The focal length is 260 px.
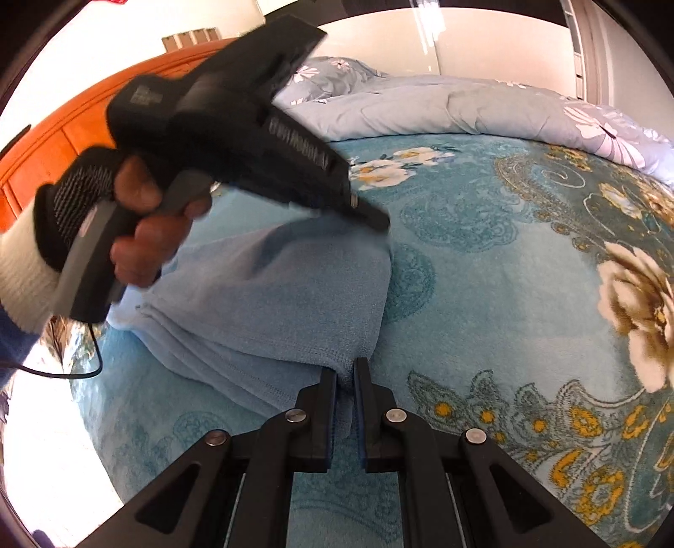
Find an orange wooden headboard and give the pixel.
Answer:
(55, 143)

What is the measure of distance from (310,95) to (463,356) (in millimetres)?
1033

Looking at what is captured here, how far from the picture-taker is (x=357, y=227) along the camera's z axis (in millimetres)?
183

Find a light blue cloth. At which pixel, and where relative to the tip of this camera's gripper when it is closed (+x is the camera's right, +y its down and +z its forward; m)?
(270, 304), offset (-0.043, -0.033, 0.019)

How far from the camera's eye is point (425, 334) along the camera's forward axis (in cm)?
15.6

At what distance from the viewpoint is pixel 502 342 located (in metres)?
0.135

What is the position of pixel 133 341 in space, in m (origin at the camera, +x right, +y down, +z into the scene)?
(-0.255, 0.054, 0.238)

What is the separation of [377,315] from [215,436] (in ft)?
0.354

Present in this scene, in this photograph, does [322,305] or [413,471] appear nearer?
[413,471]

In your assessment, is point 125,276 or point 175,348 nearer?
point 125,276

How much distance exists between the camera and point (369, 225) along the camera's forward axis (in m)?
0.174

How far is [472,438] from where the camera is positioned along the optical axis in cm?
6.1

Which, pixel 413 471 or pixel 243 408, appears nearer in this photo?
pixel 413 471

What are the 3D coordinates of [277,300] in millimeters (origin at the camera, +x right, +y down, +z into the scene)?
(-37, 2, 147)

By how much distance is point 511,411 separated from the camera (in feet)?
0.354

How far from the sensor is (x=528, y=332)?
133 millimetres

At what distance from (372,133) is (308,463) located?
1.771 ft

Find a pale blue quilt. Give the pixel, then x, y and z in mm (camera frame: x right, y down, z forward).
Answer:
[442, 110], at (192, -355, 370)

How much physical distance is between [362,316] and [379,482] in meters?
0.091

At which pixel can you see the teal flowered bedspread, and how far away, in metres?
[497, 295], 0.157 metres

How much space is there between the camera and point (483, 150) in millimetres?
315
